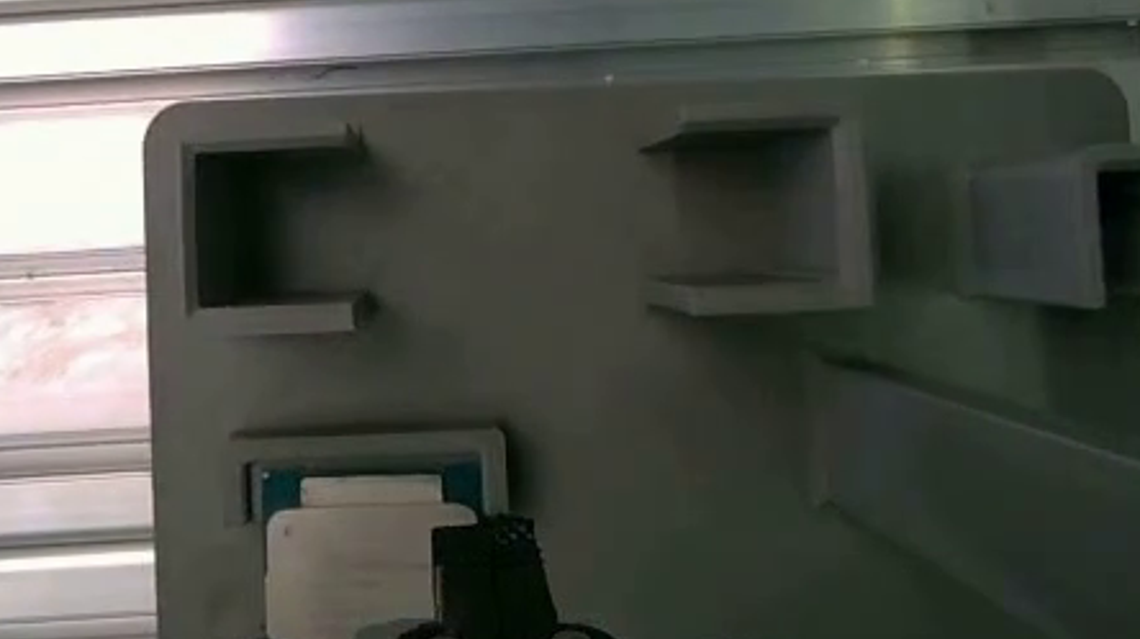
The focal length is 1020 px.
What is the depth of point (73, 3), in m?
0.23
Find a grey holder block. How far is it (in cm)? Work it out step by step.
Position in the image: (1092, 224)
Edge pixels: (1100, 147), (1100, 306)
Apparent size = 306 - 147 = 159 px
Actual size: about 2.9 cm
Distance = focal length * actual size / apparent size = 1020 * 2.9 / 159 = 18.6 cm
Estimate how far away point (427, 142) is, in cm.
22.3
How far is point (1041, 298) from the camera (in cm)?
19.5
